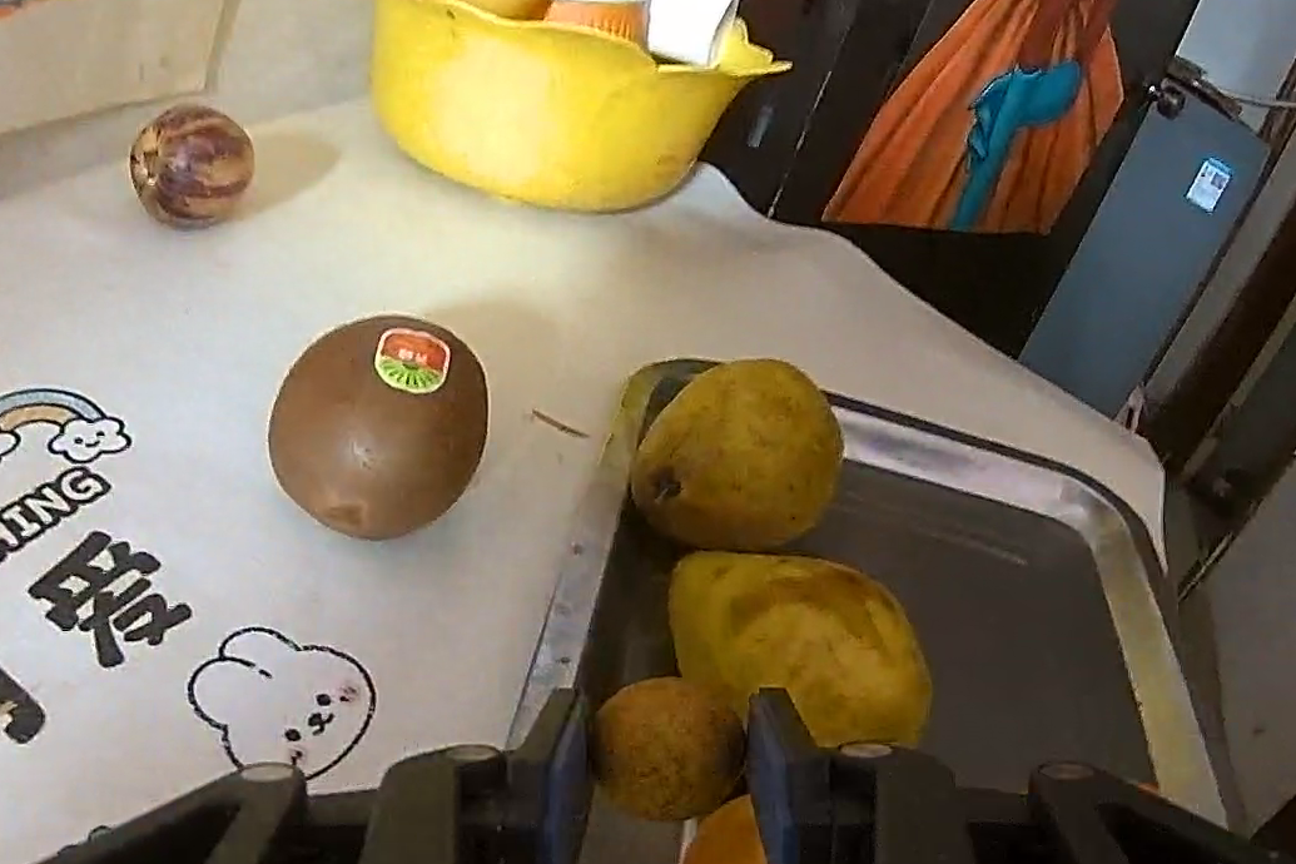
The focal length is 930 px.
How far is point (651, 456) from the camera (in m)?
0.25
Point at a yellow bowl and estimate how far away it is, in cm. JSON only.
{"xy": [534, 104], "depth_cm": 36.1}
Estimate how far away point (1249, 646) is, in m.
1.23
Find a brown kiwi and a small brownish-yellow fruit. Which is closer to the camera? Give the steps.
Brown kiwi: pixel (380, 426), depth ≈ 20.7 cm
Small brownish-yellow fruit: pixel (665, 745), depth ≈ 12.9 cm
Depths: 12.9 < 20.7
Closer: small brownish-yellow fruit
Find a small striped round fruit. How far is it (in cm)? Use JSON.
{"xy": [192, 167], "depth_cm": 29.5}
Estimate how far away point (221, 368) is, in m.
0.26
